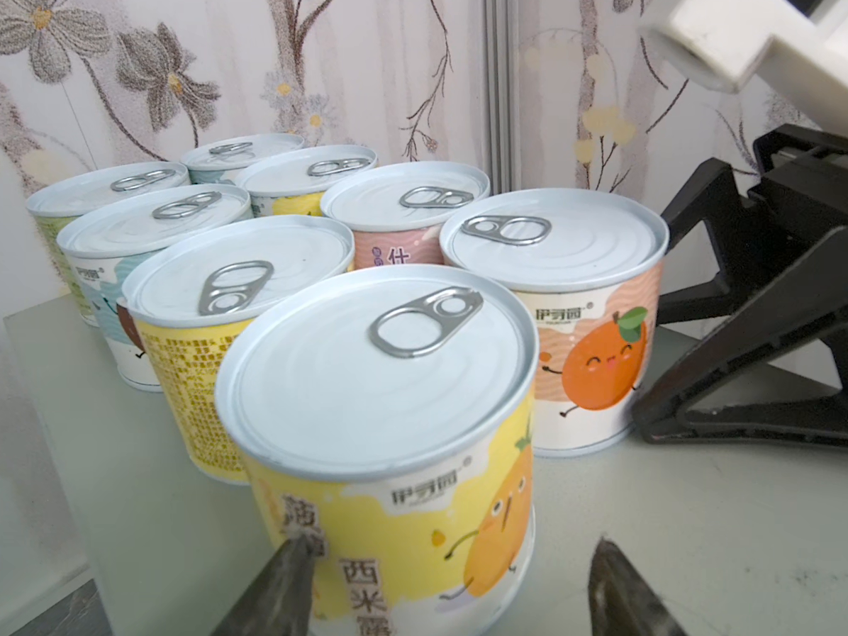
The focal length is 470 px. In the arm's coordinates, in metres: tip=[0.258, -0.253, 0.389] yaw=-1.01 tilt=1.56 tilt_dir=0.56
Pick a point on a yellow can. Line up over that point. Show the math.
Yellow can: pixel (374, 387)
Where the gripper would land: (445, 560)
Offset right in the picture ~ -0.014 m
Offset up in the picture ~ 0.023 m
Picture right, in the arm's axes = (cos(yaw), sin(yaw)) = (cos(-1.01), sin(-1.01)) = (0.532, -0.847)
Picture up, in the arm's axes = (-sin(yaw), cos(yaw)) = (0.847, 0.532)
Move = offset right * picture right + offset up * picture up = -0.014 * (0.532, -0.847) + 0.023 * (0.847, 0.532) = (0.012, 0.024) m
New position = tip + move = (0.258, -0.253) + (0.012, 0.024) = (0.270, -0.229) m
Length of the move = sqrt(0.012**2 + 0.024**2) = 0.027 m
Lined up before moving (within 0.02 m)? 0.027 >= 0.02, so no
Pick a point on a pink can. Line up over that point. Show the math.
Pink can: pixel (398, 201)
Where the gripper would land: (445, 560)
Offset right in the picture ~ -0.018 m
Offset up in the picture ~ 0.137 m
Picture right, in the arm's axes = (cos(yaw), sin(yaw)) = (cos(-1.01), sin(-1.01)) = (0.532, -0.847)
Picture up, in the arm's axes = (-sin(yaw), cos(yaw)) = (0.847, 0.532)
Move = offset right * picture right + offset up * picture up = -0.018 * (0.532, -0.847) + 0.137 * (0.847, 0.532) = (0.106, 0.088) m
New position = tip + move = (0.258, -0.253) + (0.106, 0.088) = (0.364, -0.165) m
Length of the move = sqrt(0.106**2 + 0.088**2) = 0.138 m
Lined up before moving (within 0.02 m)? 0.138 >= 0.02, so no
